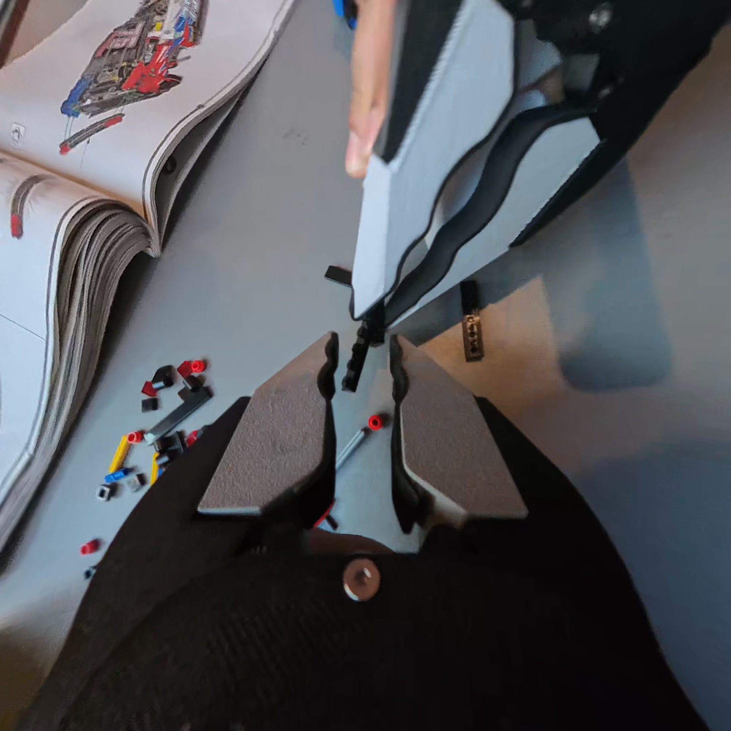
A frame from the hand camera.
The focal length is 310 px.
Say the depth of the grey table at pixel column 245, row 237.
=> 195 mm
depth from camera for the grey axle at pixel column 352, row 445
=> 158 mm
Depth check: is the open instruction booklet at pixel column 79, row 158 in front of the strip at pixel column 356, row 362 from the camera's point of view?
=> no
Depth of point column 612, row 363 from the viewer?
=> 145 mm
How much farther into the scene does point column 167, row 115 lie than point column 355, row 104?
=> 83 mm
